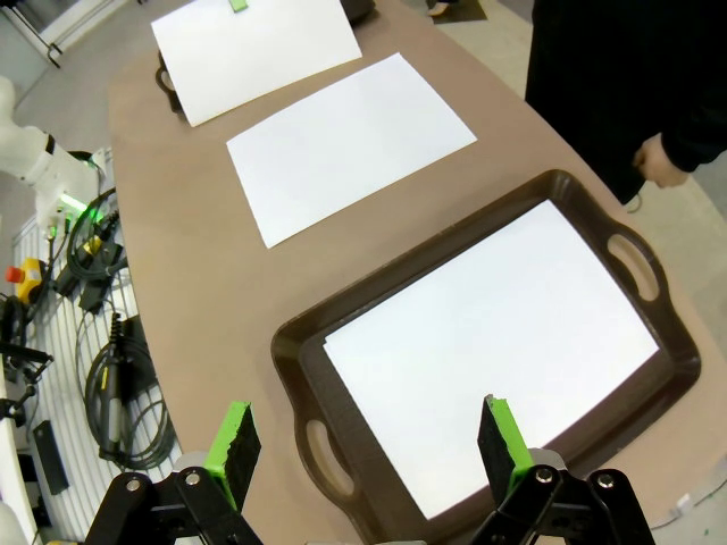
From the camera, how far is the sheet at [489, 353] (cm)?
39.4 cm
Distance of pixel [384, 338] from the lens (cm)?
42.1 cm
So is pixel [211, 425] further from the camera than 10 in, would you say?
yes
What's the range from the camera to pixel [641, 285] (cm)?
38.0 cm
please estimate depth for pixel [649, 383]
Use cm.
34.7 cm
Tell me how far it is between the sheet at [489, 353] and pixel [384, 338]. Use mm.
108 mm
